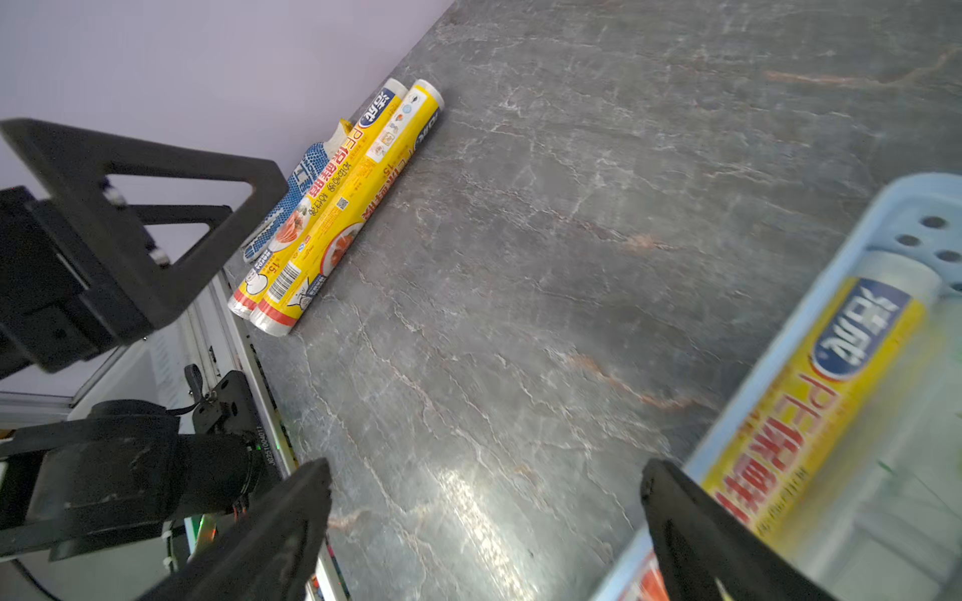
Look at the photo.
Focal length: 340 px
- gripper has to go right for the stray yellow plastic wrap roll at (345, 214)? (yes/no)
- No.
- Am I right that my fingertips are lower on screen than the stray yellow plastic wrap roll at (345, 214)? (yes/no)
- Yes.
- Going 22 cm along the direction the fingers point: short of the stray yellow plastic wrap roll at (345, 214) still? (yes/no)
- Yes.
